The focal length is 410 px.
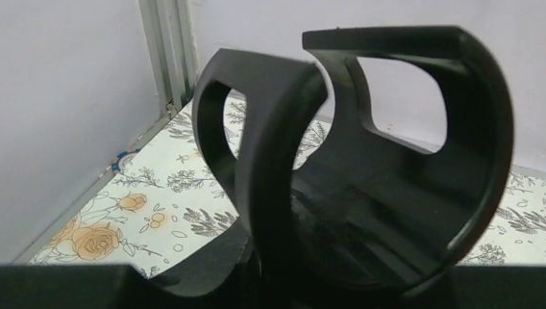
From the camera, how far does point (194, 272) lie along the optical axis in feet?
0.259

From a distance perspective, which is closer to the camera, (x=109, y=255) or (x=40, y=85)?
(x=109, y=255)

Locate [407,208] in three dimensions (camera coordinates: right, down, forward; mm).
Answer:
(27, 11, 80)

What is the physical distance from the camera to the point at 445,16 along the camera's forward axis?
0.310 m

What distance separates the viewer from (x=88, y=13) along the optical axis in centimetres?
32.9

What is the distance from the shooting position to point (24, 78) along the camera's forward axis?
294 mm

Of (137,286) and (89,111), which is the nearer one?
(137,286)

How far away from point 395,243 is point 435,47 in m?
0.038

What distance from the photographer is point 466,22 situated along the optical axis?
305 mm

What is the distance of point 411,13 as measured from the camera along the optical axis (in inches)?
12.56

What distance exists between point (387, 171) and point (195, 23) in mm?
361

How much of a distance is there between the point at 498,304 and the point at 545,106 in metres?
0.361

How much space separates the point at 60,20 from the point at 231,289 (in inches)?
11.89

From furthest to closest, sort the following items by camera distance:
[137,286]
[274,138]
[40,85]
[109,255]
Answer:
[40,85] → [109,255] → [274,138] → [137,286]

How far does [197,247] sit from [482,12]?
0.270 meters

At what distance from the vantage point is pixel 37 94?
12.07 inches

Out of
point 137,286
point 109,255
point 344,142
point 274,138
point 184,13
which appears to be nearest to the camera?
point 137,286

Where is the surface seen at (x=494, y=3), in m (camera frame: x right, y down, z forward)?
(0.165, -0.112, 0.289)

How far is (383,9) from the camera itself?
1.073ft

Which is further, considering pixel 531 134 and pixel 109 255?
pixel 531 134

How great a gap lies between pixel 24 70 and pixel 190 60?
0.168m

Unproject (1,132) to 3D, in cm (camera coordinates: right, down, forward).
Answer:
(-17.8, -1.5, 28.9)

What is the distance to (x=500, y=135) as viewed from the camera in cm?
6.4
